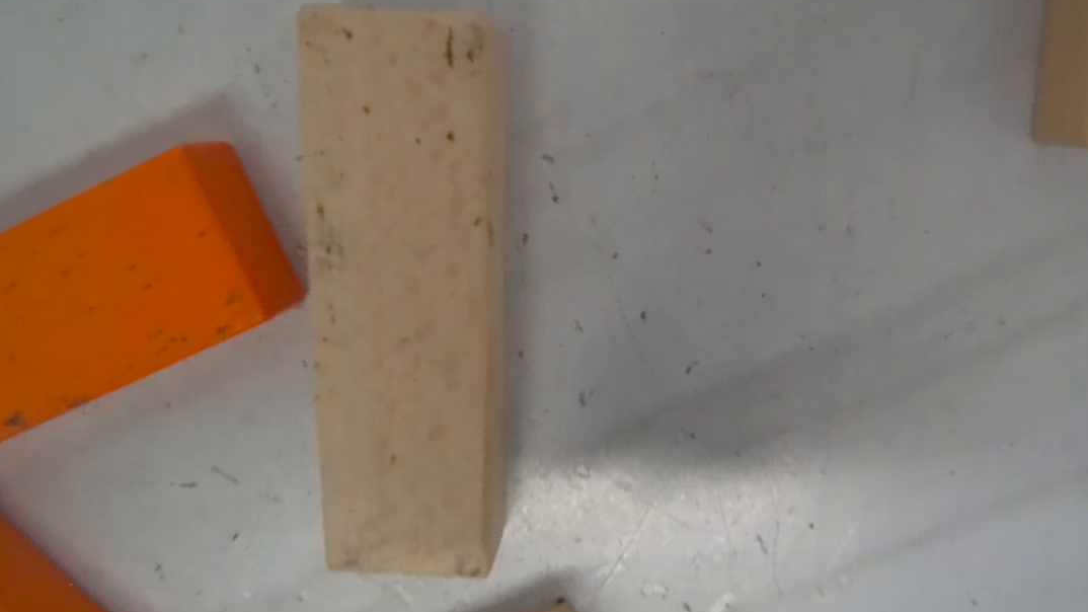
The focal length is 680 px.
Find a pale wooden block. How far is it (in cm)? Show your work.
Pixel: (404, 90)
Opposite edges: (402, 11), (402, 572)
Span in pixels = 572 - 11 = 561 px
Physical span ≈ 8.7 cm
Distance from the camera = focal length · physical span / span in pixels = 680 · 8.7 / 561 = 10.5 cm
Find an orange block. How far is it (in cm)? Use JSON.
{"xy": [141, 272], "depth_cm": 11.1}
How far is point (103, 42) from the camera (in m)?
0.117
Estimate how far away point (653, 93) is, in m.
0.117
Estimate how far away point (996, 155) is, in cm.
11.7
